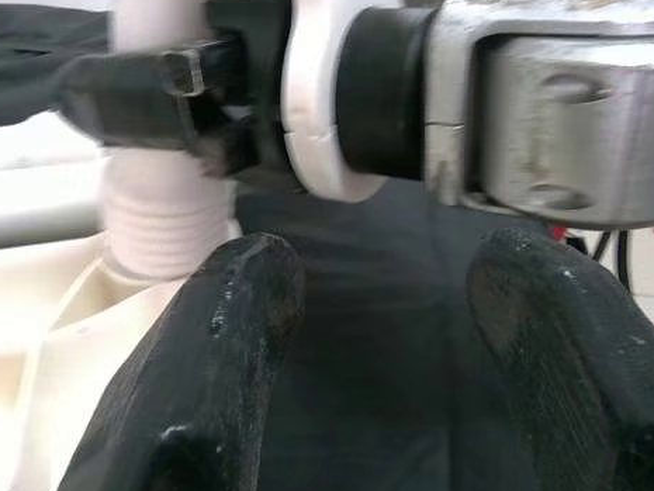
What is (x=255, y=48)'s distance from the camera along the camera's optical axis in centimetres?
15.2

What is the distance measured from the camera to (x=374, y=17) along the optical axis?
14.1 centimetres

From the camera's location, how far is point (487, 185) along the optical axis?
13.6cm

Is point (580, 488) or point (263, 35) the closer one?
point (580, 488)

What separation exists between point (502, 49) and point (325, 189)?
2.31 inches

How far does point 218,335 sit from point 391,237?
9.84 inches

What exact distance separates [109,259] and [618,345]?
220 mm

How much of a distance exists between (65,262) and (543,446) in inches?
8.69

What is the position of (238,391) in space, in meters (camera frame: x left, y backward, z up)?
(0.010, -0.062, -0.016)

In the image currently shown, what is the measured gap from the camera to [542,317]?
0.07 metres

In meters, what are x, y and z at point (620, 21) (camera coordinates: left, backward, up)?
(-0.059, -0.111, 0.045)

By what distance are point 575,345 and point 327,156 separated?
94 mm

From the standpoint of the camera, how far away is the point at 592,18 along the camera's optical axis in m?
0.11

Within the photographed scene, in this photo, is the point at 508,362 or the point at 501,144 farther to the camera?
the point at 501,144

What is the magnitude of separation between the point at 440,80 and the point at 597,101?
0.03 meters

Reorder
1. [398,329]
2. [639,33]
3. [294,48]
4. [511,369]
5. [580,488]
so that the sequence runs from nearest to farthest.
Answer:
[580,488]
[511,369]
[639,33]
[294,48]
[398,329]

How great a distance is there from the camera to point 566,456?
65 mm

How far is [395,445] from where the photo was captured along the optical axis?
207mm

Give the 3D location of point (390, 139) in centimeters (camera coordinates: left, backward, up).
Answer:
(-1.6, -13.9, 2.6)

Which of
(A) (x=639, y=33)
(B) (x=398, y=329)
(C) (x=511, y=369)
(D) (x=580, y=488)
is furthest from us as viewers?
(B) (x=398, y=329)

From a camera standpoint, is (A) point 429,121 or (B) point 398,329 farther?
(B) point 398,329

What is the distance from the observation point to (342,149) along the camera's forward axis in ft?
0.48

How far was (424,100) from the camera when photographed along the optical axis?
0.13 metres
